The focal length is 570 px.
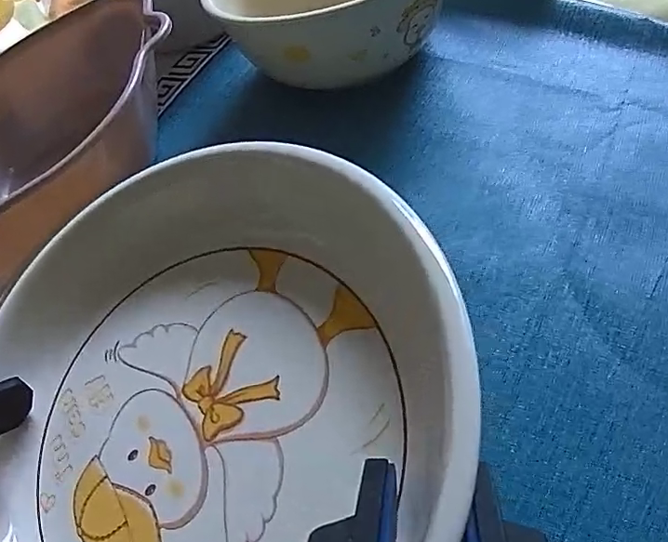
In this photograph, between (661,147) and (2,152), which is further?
(2,152)

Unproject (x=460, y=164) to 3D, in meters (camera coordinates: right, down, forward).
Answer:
(0.049, -0.043, 0.221)

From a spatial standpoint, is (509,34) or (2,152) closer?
(509,34)

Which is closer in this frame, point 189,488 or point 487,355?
point 189,488

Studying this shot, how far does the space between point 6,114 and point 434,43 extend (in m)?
0.247

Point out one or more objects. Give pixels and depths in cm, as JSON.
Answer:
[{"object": "tilted pink rectangular dish", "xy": [40, 119], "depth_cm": 30.0}, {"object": "yellow duck drawing", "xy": [233, 371], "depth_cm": 16.5}]

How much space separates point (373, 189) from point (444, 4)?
0.193 m

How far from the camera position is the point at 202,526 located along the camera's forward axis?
14.3 centimetres

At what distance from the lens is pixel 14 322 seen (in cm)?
18.1

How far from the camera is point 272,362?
16.1 centimetres

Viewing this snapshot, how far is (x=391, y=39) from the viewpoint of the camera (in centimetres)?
22.5

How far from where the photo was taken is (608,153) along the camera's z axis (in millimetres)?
207

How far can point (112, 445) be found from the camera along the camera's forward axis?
16.5 cm

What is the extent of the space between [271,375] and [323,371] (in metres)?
0.017

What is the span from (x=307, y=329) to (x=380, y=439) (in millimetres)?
40

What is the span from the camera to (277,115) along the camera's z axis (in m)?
0.264

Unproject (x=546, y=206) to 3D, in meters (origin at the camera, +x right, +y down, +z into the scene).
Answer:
(0.078, -0.025, 0.201)

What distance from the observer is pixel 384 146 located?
0.774ft
